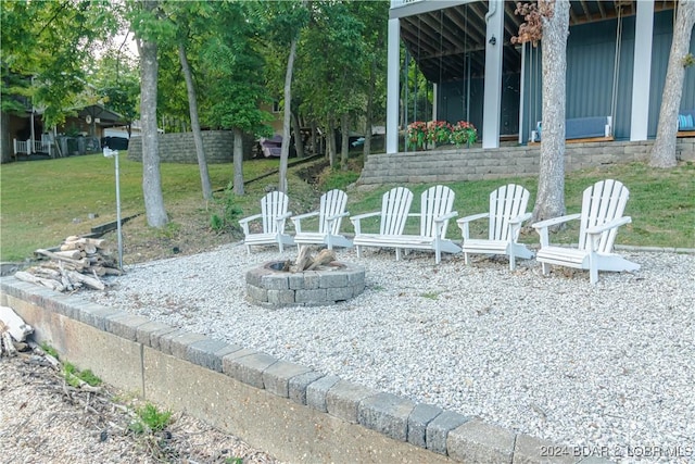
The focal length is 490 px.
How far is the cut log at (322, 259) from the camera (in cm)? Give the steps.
Endpoints: (306, 269), (335, 257)
Physical size ≈ 28.1 cm
Size in pixels = √((335 − 306)² + (269 − 257)²) = 31 px
Distance = focal length × physical size / size in pixels = 490 × 28.1 / 31 = 444.2 cm
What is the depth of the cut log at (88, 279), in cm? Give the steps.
Endpoints: (66, 270), (105, 286)
Physical size ≈ 39.8 cm
Size in pixels = √((105 − 66)² + (286 − 270)²) = 42 px
Distance = focal length × physical size / size in pixels = 490 × 39.8 / 42 = 464.3 cm
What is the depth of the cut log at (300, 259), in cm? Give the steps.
Endpoints: (308, 245), (294, 273)
Physical size ≈ 26.7 cm
Size in pixels = √((308 − 294)² + (273 − 245)²) = 31 px
Distance = focal length × physical size / size in pixels = 490 × 26.7 / 31 = 422.0 cm
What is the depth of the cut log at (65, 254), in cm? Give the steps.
Endpoints: (53, 254), (81, 254)
Physical size ≈ 27.8 cm
Size in pixels = 81 − 53 = 28 px
Distance = focal length × physical size / size in pixels = 490 × 27.8 / 28 = 486.5 cm
